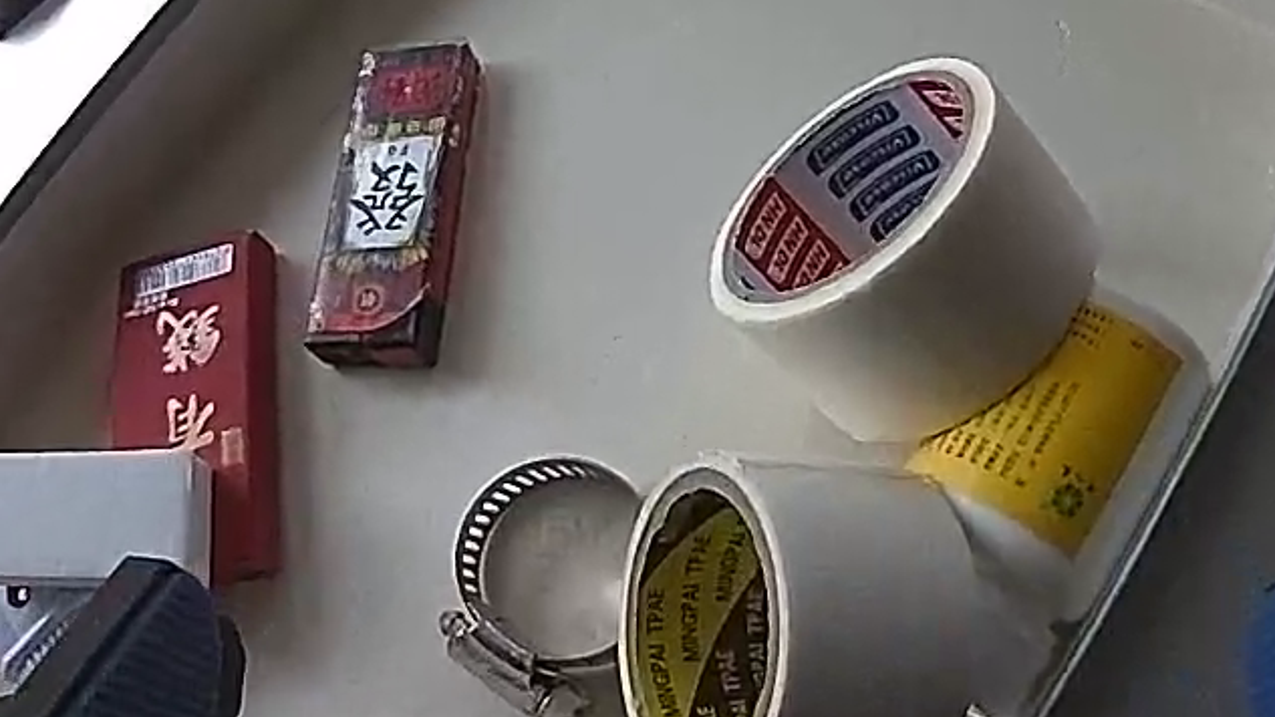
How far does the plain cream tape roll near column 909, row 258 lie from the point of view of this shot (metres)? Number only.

0.158

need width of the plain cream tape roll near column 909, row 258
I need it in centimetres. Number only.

4.7

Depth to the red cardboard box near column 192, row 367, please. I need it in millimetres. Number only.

217

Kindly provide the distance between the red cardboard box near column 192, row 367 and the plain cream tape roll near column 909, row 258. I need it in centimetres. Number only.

13.9

